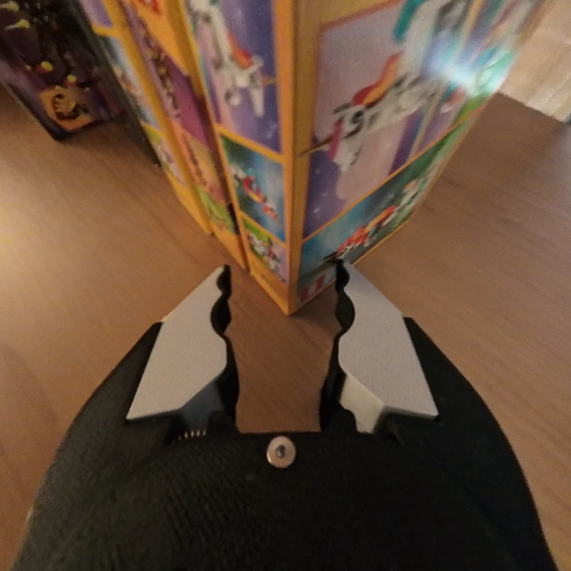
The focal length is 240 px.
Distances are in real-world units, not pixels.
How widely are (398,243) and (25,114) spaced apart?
15.88 inches

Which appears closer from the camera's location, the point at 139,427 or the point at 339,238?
the point at 139,427

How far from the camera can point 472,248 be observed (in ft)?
0.660

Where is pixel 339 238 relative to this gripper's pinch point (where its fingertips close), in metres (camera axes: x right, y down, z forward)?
(0.029, -0.011, -0.032)

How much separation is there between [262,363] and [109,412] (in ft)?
0.335

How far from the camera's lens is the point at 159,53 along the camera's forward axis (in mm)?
80

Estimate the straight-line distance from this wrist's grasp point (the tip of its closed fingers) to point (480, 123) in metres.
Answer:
0.309

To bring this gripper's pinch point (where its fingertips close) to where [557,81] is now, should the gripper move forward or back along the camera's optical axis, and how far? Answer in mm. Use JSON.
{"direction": "forward", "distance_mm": 131}

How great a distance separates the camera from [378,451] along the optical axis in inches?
1.98

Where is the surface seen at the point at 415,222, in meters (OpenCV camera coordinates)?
(0.114, -0.055, 0.211)

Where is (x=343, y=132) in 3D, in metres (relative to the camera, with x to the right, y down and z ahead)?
(0.016, -0.043, 0.067)

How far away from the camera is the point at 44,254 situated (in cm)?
18.6

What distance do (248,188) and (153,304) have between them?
0.404 ft

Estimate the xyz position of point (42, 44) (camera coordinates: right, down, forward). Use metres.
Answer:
(-0.195, -0.193, 0.192)

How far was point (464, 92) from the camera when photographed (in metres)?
0.098

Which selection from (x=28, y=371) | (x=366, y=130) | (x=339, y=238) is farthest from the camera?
(x=28, y=371)

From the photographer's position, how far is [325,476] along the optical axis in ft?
0.153

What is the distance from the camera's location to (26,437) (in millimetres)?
136

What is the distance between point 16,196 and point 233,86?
0.872 ft

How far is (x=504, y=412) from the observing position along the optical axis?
14.9cm

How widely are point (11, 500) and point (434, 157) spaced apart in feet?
0.947

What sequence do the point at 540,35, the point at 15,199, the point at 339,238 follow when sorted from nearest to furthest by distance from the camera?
the point at 339,238
the point at 15,199
the point at 540,35

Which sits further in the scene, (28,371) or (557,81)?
(557,81)

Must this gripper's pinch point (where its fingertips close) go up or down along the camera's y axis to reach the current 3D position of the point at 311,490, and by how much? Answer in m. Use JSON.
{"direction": "down", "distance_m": 0.052}

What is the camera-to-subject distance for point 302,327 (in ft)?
0.552

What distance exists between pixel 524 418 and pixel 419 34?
204 millimetres

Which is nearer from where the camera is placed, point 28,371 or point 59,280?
point 28,371
